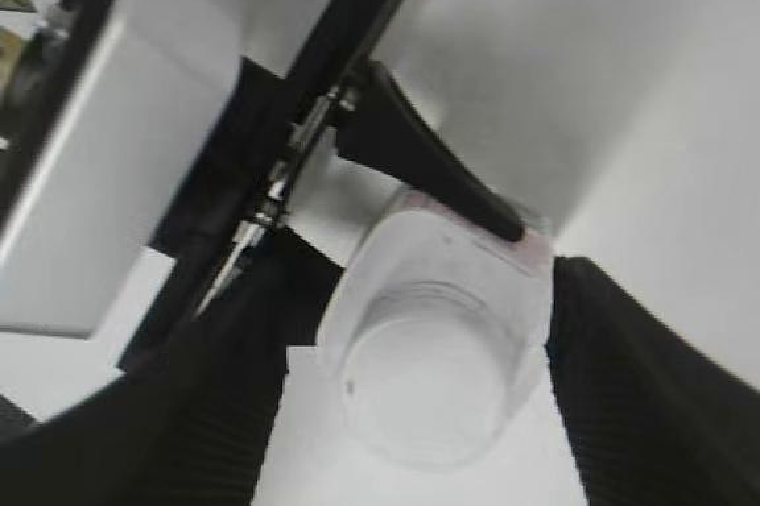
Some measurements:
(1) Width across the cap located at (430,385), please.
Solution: Width-wise, the cap located at (430,385) comes in at 5.9 cm.
